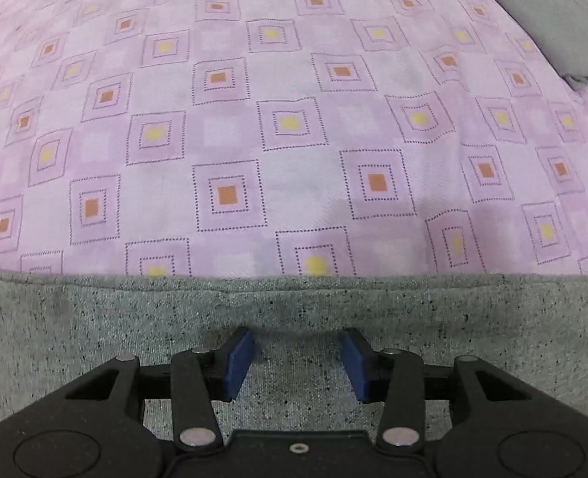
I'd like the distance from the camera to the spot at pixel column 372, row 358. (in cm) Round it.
10 cm
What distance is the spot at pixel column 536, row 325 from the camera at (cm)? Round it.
14 cm
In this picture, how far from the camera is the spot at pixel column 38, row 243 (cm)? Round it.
15 cm
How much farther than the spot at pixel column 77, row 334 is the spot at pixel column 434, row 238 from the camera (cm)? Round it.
3 cm
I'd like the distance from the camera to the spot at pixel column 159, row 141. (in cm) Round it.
17 cm
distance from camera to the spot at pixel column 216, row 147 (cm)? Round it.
17 cm
